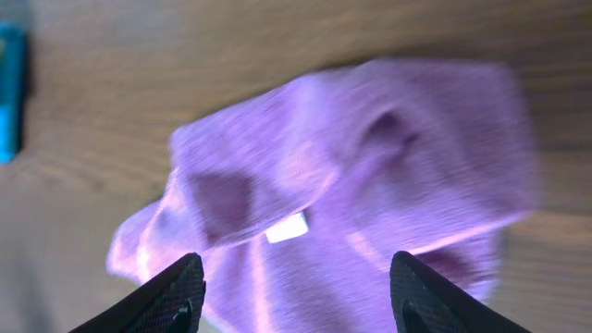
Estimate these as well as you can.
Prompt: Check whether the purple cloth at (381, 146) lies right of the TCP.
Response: yes

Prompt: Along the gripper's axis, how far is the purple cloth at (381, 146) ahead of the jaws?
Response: I'd say 8.1 centimetres.

